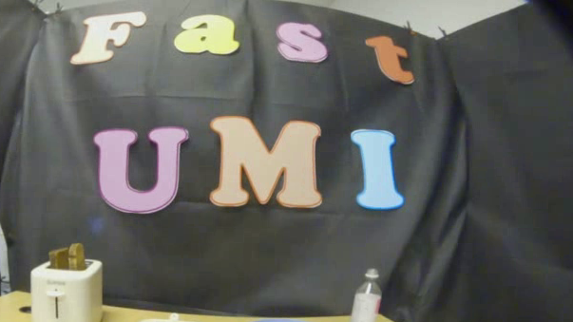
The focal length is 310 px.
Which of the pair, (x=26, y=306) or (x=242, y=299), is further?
(x=242, y=299)

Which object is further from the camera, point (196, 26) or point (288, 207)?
point (196, 26)

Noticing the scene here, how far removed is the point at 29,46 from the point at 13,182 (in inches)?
25.45

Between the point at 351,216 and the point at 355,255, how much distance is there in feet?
0.496

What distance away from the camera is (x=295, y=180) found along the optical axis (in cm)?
105.1

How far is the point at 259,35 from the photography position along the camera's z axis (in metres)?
1.237

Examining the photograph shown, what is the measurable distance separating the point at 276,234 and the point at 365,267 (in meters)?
0.348

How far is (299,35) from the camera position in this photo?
1.293 metres

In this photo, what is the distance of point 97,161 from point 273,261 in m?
0.685

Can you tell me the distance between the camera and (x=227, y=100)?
3.551 feet

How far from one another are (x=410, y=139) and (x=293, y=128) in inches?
20.06

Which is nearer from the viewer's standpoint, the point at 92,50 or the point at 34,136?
the point at 34,136

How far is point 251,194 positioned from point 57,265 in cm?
65.6

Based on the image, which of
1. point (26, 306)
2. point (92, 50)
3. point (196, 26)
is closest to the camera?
point (26, 306)

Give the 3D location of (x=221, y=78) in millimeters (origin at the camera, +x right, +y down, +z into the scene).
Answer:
(-212, -356, 1108)

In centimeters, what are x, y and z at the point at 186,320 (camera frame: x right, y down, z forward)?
(-23.7, 46.9, 66.9)

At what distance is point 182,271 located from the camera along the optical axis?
2.872 feet

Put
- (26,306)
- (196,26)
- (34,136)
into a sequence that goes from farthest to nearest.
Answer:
(196,26), (34,136), (26,306)

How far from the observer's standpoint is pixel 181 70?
41.72 inches

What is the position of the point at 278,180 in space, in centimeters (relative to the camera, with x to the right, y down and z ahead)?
(-2.6, 7.6, 104.4)

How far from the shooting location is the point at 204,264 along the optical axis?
90.0 centimetres

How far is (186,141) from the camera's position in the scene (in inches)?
38.90

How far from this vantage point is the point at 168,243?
88.6 cm
